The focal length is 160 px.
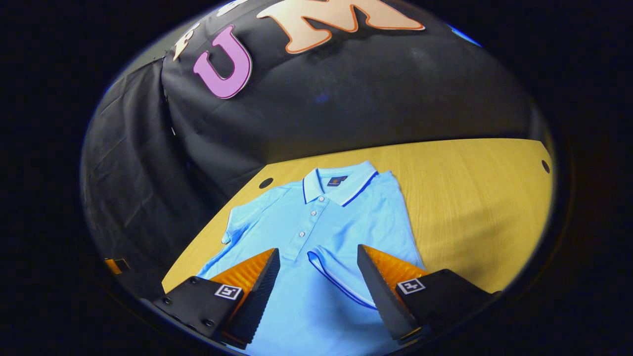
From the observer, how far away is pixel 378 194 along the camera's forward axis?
0.232 m

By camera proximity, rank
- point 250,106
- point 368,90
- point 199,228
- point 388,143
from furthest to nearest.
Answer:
1. point 199,228
2. point 250,106
3. point 388,143
4. point 368,90

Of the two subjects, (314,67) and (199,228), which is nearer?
(314,67)

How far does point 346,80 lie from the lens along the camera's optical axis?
0.904 ft

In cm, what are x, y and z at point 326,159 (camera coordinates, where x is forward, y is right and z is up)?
(43.5, 2.7, 7.0)

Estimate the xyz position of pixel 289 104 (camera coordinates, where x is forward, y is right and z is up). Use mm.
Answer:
(366, -72, 231)

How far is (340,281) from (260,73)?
0.511 m

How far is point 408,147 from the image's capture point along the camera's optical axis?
0.317 metres

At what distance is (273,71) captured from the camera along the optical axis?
0.297 metres

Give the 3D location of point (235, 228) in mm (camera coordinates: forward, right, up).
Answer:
(327, -194, -124)

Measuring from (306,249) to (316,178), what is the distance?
19.5 cm

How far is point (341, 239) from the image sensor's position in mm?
200

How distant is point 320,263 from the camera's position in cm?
17.6

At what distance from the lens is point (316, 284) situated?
15.6 cm

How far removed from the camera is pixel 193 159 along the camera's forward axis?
2.014 feet

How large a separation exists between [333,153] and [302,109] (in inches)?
6.64

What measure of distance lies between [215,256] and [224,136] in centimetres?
46.3

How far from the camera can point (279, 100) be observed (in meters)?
0.363

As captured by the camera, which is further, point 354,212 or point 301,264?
point 354,212

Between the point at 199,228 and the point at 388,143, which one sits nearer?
the point at 388,143

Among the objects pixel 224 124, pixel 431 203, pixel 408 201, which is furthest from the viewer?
pixel 224 124

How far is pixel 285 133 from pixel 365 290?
18.03 inches

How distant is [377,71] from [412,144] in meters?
0.209
